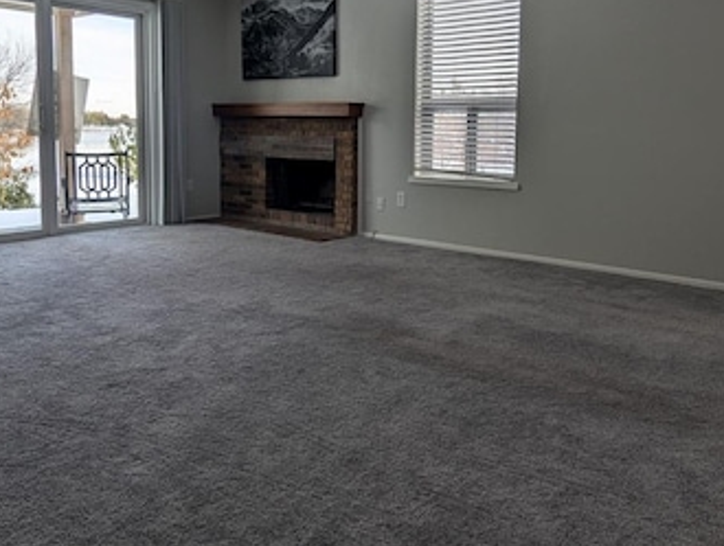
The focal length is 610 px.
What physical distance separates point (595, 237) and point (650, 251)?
0.37 meters

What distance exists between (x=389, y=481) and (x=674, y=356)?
165cm

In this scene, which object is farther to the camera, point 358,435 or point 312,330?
point 312,330

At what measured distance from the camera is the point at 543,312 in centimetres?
342

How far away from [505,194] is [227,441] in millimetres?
3326

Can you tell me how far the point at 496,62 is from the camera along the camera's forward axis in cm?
461

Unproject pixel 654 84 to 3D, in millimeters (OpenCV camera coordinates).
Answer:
(1944, -1265, 3920)

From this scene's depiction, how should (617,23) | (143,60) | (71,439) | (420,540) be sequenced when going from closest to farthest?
(420,540), (71,439), (617,23), (143,60)

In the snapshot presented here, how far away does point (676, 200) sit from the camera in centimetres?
400

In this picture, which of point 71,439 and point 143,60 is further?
point 143,60

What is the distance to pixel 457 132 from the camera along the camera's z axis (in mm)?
4968

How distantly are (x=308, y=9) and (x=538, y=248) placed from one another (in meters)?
3.16

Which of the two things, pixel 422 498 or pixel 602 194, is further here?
pixel 602 194

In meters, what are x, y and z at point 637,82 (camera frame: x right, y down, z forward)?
(1.86, -1.30, 3.98)

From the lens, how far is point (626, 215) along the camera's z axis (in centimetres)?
422

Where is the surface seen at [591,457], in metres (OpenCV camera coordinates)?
(0.70, 0.54, 1.98)

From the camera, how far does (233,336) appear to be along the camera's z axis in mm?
2969

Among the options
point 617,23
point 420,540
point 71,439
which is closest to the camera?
point 420,540

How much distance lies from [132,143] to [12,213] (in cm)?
127

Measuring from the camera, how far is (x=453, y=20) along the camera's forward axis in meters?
4.79

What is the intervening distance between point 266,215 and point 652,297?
3.83 meters

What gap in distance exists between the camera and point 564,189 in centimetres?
443

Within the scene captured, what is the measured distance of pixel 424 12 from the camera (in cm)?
493
